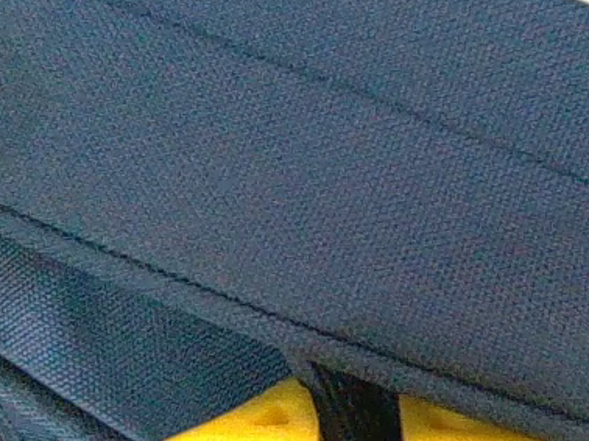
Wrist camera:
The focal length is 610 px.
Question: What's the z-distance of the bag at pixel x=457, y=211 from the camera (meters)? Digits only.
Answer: 0.080

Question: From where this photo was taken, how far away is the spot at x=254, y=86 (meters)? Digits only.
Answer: 0.084

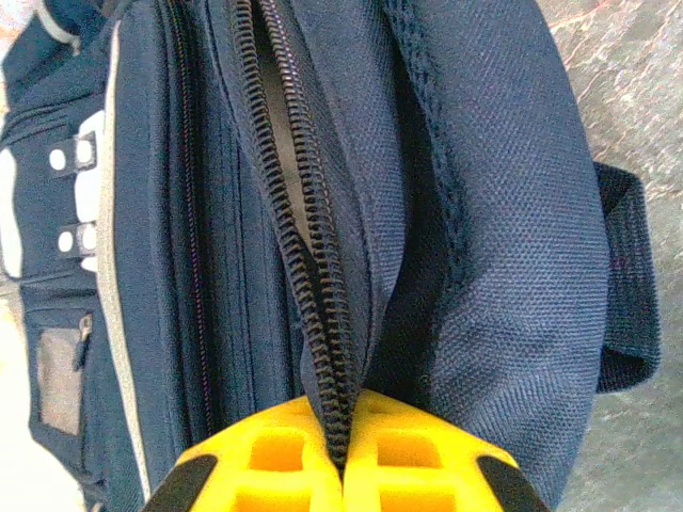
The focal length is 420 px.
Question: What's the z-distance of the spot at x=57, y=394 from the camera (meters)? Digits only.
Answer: 0.324

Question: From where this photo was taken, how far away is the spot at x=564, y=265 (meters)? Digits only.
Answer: 0.080

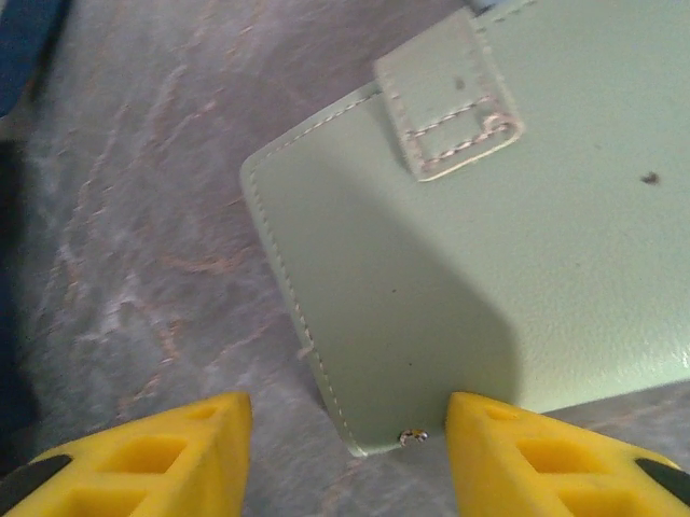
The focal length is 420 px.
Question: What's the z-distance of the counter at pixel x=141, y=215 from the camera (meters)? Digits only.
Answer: 0.134

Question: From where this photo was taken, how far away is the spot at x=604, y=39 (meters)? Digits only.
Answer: 0.082

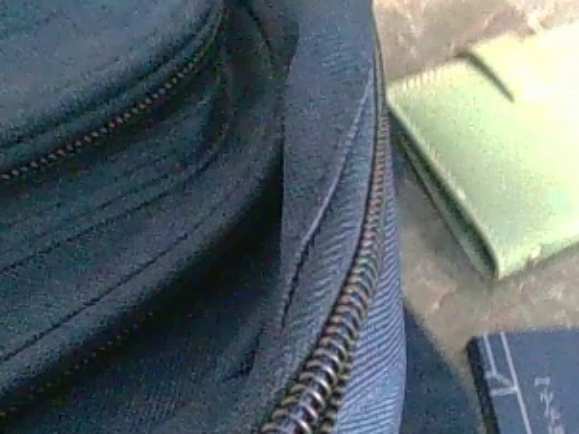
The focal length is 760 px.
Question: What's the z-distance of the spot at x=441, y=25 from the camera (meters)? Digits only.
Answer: 0.312

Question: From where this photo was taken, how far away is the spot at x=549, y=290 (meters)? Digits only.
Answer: 0.252

